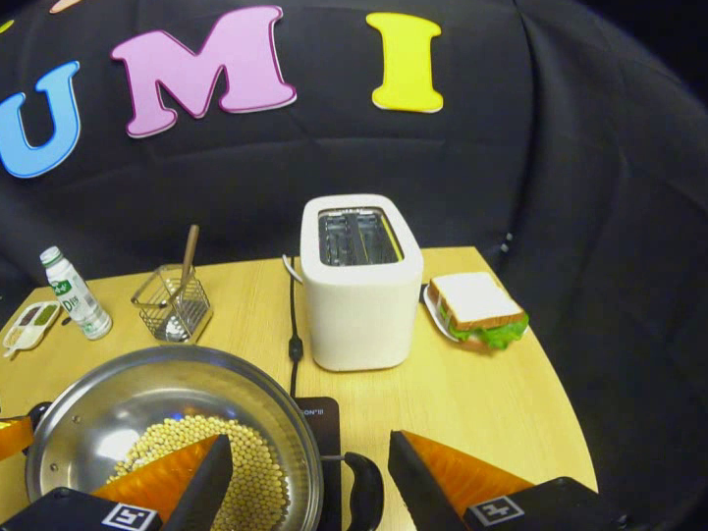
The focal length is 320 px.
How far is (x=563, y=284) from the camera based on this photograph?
2.358ft

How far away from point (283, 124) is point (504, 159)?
1.778 feet

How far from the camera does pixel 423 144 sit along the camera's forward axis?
0.66 meters

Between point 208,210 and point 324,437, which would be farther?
point 208,210

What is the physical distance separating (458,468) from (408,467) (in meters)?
0.02

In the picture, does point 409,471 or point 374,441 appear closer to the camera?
point 409,471

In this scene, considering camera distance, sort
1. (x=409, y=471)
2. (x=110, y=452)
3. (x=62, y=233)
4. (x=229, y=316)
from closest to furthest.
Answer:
1. (x=409, y=471)
2. (x=110, y=452)
3. (x=229, y=316)
4. (x=62, y=233)

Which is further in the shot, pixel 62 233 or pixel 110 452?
pixel 62 233

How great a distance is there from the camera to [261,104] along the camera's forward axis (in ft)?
1.78

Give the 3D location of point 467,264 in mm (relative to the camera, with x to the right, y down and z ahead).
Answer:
(223, -7, 590)

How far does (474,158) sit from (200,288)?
683 millimetres

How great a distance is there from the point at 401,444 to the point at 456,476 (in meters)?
0.04

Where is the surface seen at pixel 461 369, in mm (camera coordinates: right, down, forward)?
(143, 147, 373)

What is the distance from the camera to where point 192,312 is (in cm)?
42.7

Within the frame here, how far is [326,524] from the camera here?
0.17m

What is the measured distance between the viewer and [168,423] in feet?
0.76

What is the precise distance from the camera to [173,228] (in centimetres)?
65.5

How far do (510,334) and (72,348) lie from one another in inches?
28.93

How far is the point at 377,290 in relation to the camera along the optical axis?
0.962ft

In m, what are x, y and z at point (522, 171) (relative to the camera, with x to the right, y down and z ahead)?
(0.465, -0.300, 0.739)

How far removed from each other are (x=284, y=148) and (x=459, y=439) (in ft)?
2.11

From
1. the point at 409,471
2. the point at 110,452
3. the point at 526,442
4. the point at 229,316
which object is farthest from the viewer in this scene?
the point at 229,316

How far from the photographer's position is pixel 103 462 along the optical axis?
0.17 meters
